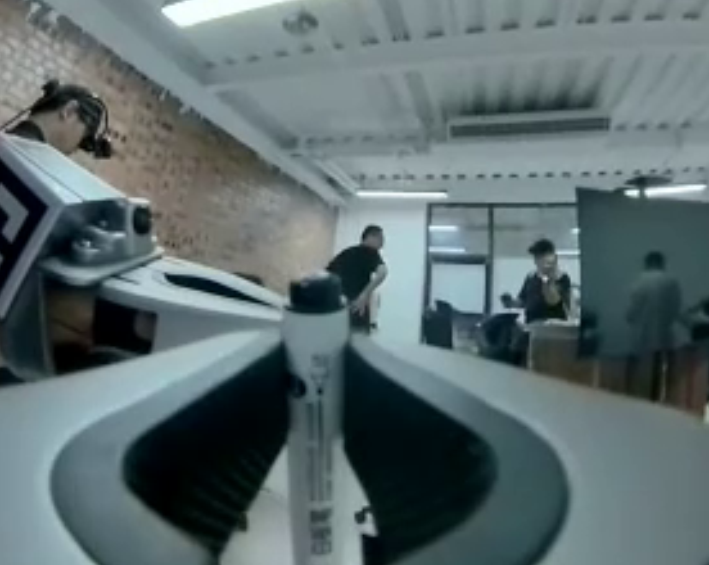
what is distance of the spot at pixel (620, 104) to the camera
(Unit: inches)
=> Approximately 116.5 in.
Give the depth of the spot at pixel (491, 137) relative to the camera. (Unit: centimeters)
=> Approximately 312.1 cm.
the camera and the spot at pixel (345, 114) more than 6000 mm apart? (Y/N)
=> N.
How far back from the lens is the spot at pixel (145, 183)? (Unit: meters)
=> Approximately 2.484 m.
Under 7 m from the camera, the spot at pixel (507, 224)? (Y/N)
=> Y.
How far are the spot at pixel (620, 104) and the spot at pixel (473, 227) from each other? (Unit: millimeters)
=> Approximately 2145 mm.
